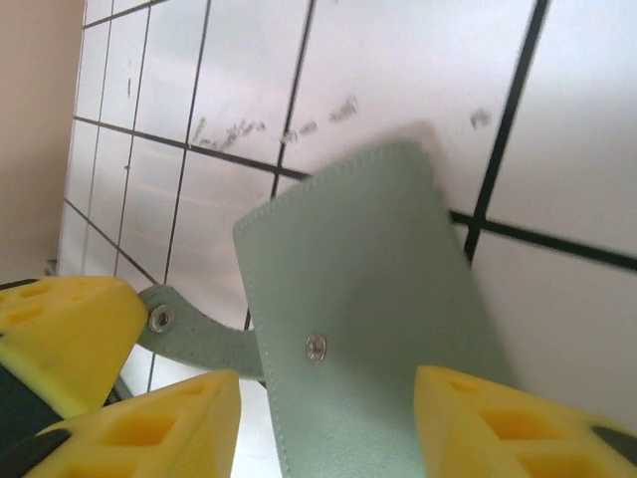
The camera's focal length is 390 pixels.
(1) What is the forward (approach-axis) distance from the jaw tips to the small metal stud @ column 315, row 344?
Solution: 0.037 m
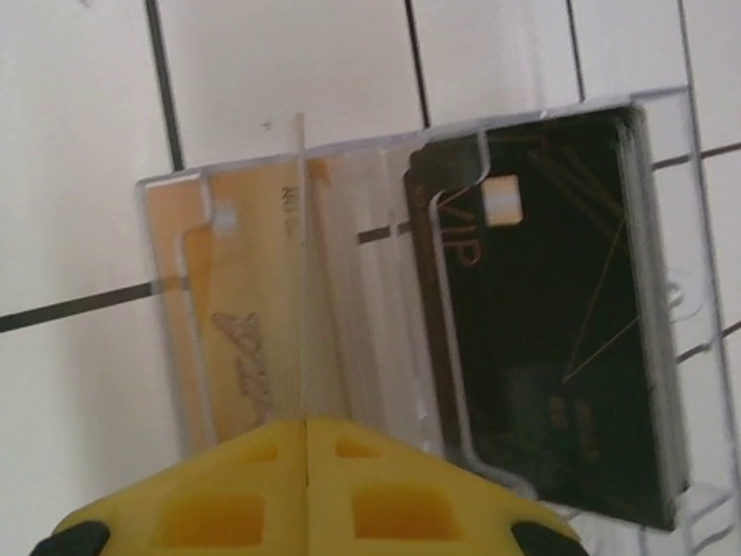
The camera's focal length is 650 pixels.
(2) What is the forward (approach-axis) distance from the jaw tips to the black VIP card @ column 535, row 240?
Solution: 0.062 m
